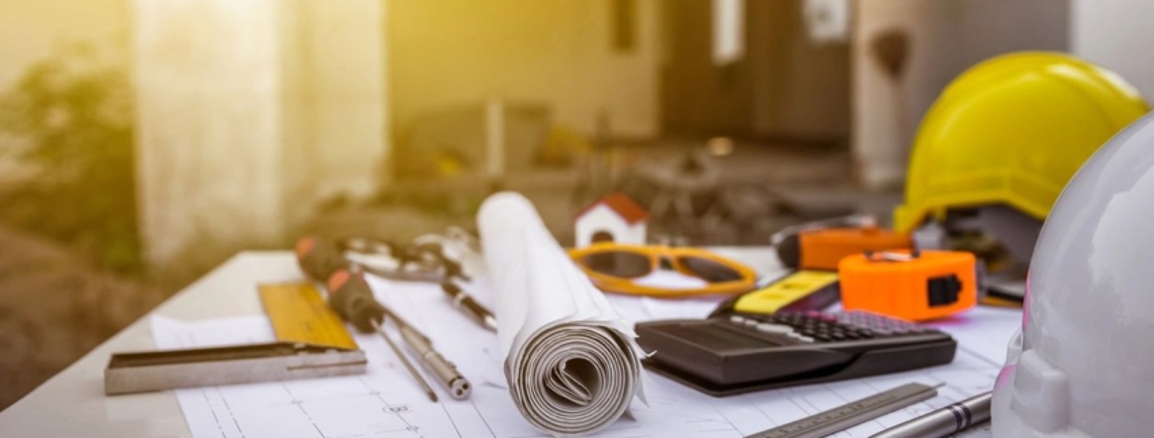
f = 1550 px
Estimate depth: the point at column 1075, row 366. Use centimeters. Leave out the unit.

72.1

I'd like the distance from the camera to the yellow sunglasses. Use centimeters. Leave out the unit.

119.6

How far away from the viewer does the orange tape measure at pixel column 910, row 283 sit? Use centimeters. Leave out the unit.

100.4

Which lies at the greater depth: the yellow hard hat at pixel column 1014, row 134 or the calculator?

yellow hard hat

